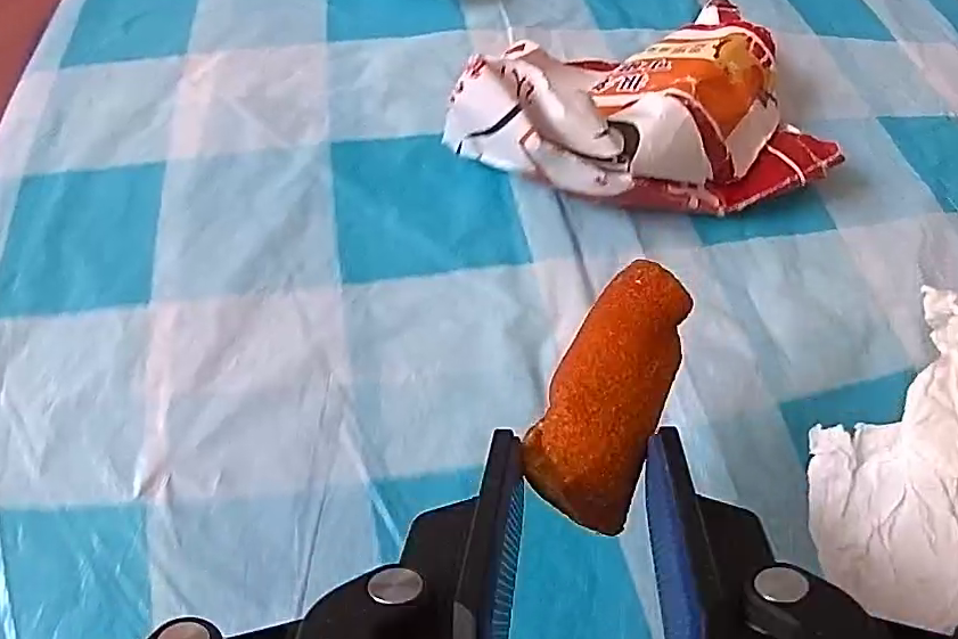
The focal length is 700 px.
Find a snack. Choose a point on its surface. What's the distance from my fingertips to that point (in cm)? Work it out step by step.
Where the fingertips would meet: at (575, 458), depth ≈ 13.1 cm
Snack: at (583, 451), depth ≈ 11.8 cm
Forward = object depth - fingertip depth = 11.8 - 13.1 = -1.3 cm
Right of the fingertips ≈ 0.1 cm
Down from the fingertips ≈ -0.5 cm
Total distance = √(forward² + right² + down²) = √((-1.3)² + 0.1² + (-0.5)²) = 1.4 cm
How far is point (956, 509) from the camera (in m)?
0.108
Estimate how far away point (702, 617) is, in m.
0.075
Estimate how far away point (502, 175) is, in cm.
21.9
